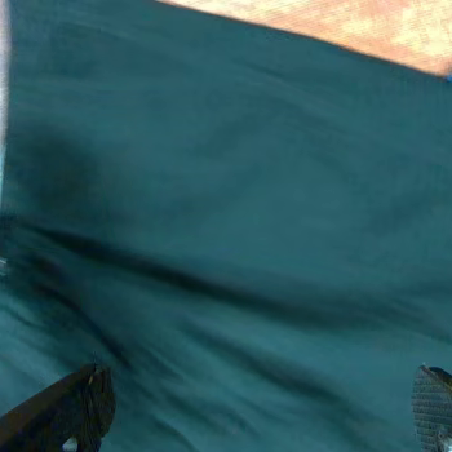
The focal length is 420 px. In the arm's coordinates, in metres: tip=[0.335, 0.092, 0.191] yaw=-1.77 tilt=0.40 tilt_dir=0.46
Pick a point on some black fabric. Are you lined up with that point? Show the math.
Black fabric: pixel (301, 224)
Spot straight below the gripper: (337, 250)
Error right in the image ≈ -0.026 m
Error up in the image ≈ 0.018 m
Image right, in the arm's axes = (cos(yaw), sin(yaw)) = (cos(-1.77), sin(-1.77)) = (-0.198, -0.980)
Image up, in the arm's axes = (-sin(yaw), cos(yaw)) = (0.980, -0.198)
Move = error right × image right + error up × image up = -0.026 × (-0.198, -0.980) + 0.018 × (0.980, -0.198) = (0.023, 0.022) m
Goal = tip + move = (0.335, 0.092) + (0.023, 0.022) = (0.358, 0.114) m
Distance to move = √(0.023² + 0.022²) = 0.032 m
Lined up (within 0.02 m)? 0.032 ≥ 0.02, so no
